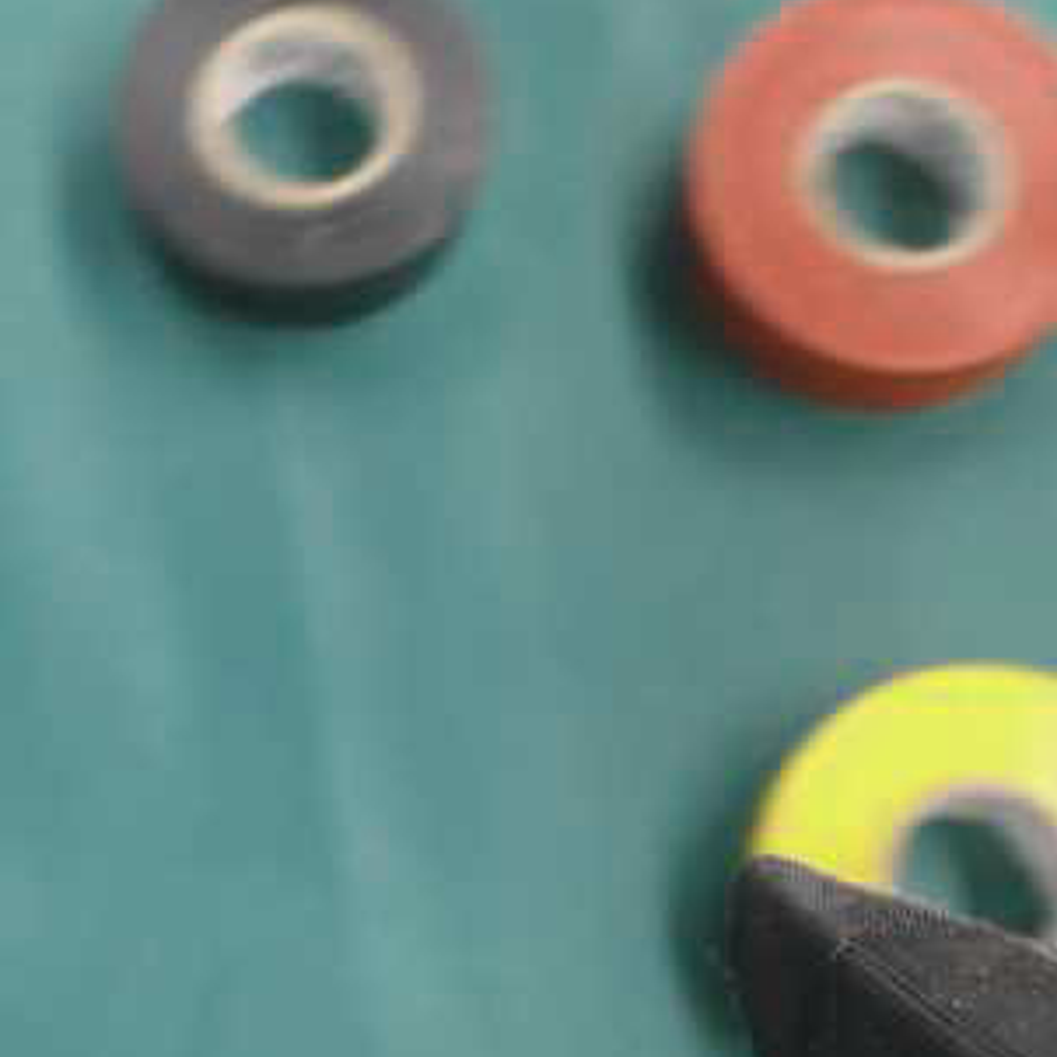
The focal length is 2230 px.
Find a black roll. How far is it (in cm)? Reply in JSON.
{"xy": [281, 246], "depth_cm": 38.8}
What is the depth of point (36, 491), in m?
0.396
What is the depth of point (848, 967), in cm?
13.7
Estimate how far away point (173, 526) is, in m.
0.395
